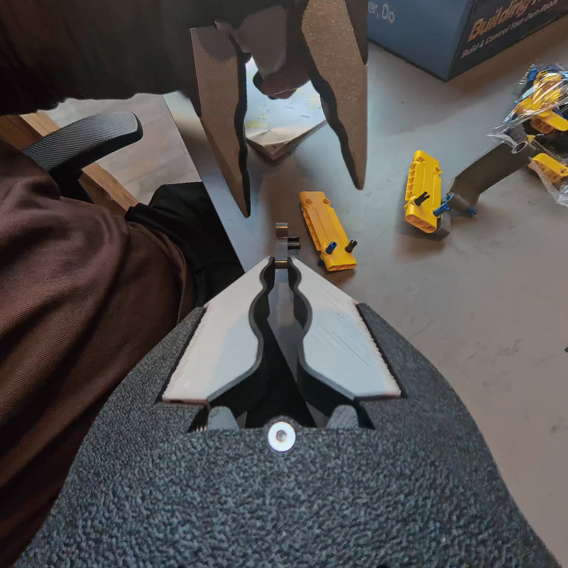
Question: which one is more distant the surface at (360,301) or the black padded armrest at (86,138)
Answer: The farther one is the black padded armrest at (86,138).

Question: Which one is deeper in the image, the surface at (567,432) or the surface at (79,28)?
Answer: It would be the surface at (79,28).

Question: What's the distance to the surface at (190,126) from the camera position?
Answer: Close to 28.3 cm.

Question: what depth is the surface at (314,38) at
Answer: Maybe 12.7 cm.

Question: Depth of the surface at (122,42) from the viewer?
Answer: The depth is 20.9 cm.

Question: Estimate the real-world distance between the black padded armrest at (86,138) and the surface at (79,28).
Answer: Straight line: 18.7 cm.

